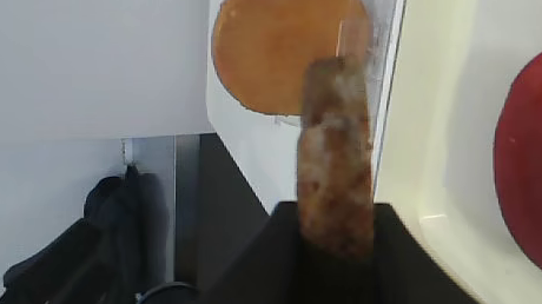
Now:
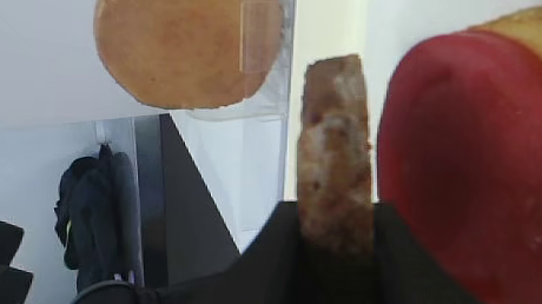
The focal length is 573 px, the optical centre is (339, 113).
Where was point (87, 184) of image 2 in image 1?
[114, 202]
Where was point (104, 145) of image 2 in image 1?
[130, 166]
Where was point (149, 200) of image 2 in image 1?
[183, 218]
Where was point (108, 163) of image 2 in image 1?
[136, 183]
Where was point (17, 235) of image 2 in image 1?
[97, 232]
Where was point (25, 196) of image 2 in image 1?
[50, 213]
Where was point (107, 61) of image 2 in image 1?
[221, 69]
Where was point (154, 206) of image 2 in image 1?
[188, 224]
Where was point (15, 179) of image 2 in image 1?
[43, 196]
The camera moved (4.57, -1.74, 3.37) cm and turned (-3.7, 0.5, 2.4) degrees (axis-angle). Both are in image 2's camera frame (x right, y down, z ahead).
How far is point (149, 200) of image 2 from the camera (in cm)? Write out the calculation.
Match in image 1: (183, 218)
Lens distortion: small
With the camera's turn undone = (183, 218) rotated by (3.7, -0.5, -2.4) degrees = (183, 187)
Parallax in x = 183 − 149 = 34 px
Pixels from centre = 183 − 339 = -156 px
Depth = (focal length × move right − pixels from centre × move ahead) ÷ parallax = (573 × 4.57 − (-156) × 3.37) ÷ 34 = (2618.61 − (-525.72)) ÷ 34 = 3144.33 ÷ 34 = 92.5 cm
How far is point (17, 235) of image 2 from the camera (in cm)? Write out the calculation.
Match in image 1: (97, 232)
Lens distortion: small
With the camera's turn undone = (97, 232) rotated by (3.7, -0.5, -2.4) degrees = (98, 204)
Parallax in x = 98 − 17 = 81 px
Pixels from centre = 98 − 339 = -241 px
Depth = (focal length × move right − pixels from centre × move ahead) ÷ parallax = (573 × 4.57 − (-241) × 3.37) ÷ 81 = (2618.61 − (-812.17)) ÷ 81 = 3430.78 ÷ 81 = 42.4 cm
